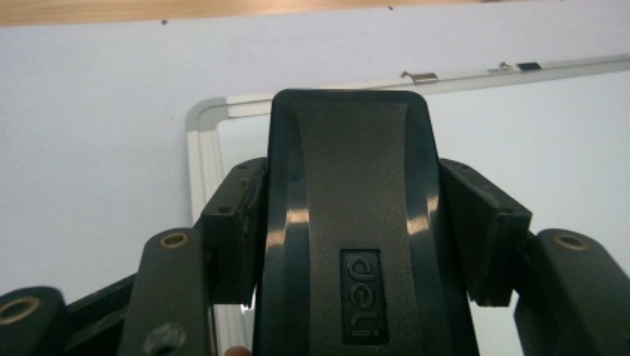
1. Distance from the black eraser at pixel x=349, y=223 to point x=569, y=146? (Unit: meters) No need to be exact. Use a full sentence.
Between point x=569, y=146 and the black eraser at pixel x=349, y=223, the distance is 0.22 meters.
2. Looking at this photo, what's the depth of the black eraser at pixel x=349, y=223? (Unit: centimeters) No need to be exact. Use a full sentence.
From where the picture was taken, the black eraser at pixel x=349, y=223 is about 8 centimeters away.
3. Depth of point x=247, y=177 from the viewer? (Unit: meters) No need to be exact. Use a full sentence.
The estimated depth of point x=247, y=177 from the camera is 0.08 meters.
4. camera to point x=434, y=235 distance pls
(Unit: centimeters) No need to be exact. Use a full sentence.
From where the picture was taken, point x=434, y=235 is about 8 centimeters away.
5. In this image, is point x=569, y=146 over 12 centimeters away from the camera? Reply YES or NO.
YES
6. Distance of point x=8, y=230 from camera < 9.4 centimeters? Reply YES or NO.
NO
